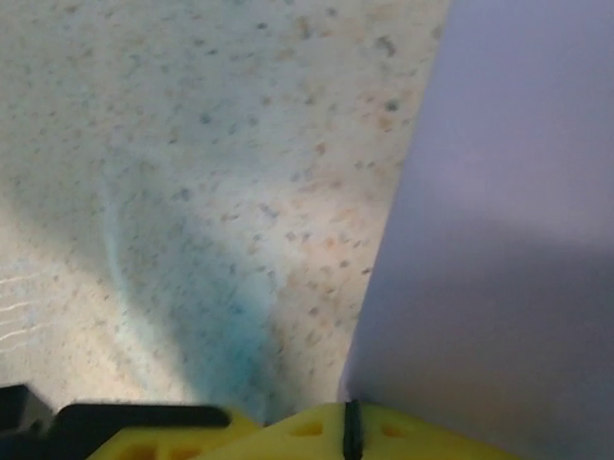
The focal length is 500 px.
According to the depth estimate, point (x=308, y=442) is 7.2 cm from the camera.
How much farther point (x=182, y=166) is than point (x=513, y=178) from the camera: 7.9 cm.
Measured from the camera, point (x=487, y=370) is 8.1 cm away.
